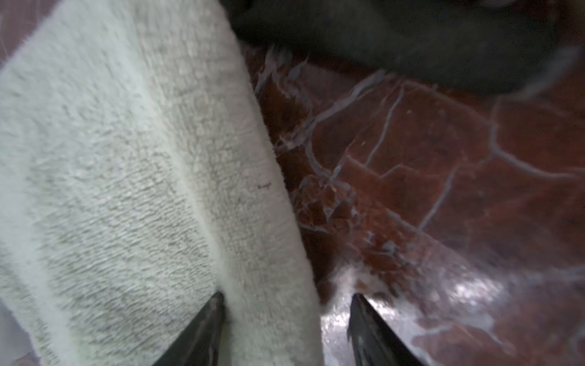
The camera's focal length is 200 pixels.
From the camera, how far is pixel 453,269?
It's 8.5 centimeters away.

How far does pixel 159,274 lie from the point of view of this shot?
It's 8.4 centimeters away.

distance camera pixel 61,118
That's 7.3 centimeters.

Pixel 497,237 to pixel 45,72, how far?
approx 17.4 centimeters

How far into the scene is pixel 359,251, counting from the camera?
That's 10.0 centimeters.

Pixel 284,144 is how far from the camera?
10.4 centimeters, roughly.

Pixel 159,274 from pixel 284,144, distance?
Just about 7.6 centimeters.

